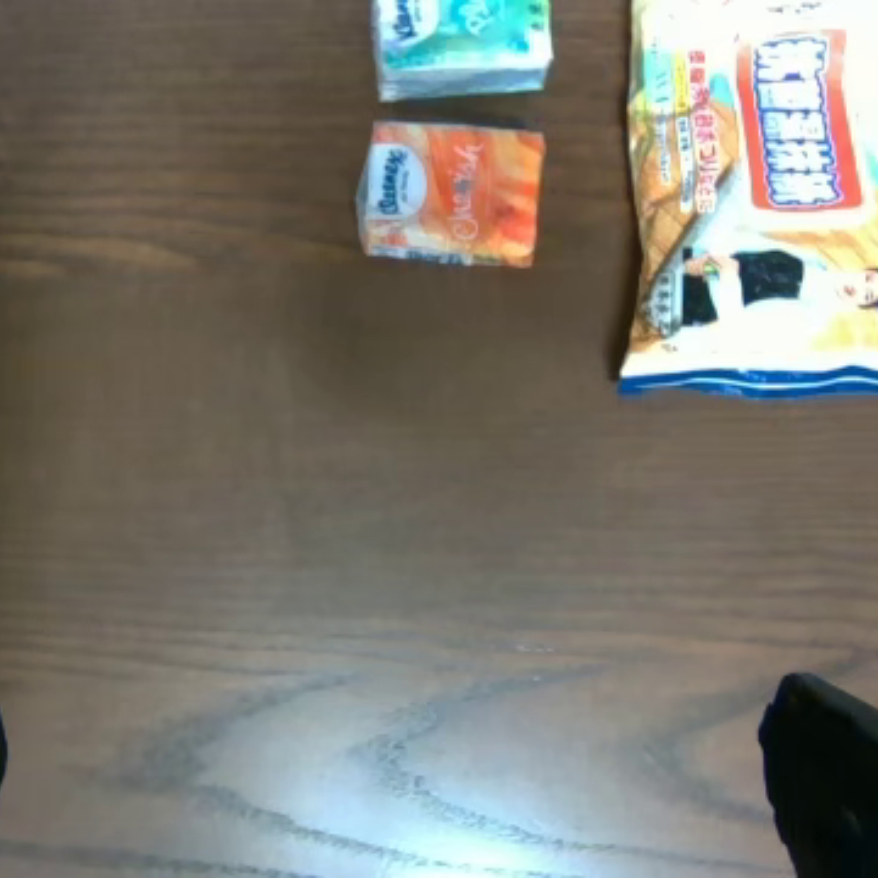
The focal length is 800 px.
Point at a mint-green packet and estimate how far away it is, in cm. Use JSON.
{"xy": [457, 47], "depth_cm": 32.9}
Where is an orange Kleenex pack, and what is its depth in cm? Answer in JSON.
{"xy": [452, 174], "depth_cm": 32.5}
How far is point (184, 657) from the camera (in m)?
0.34
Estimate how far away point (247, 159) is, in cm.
35.8
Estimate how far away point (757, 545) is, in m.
0.33
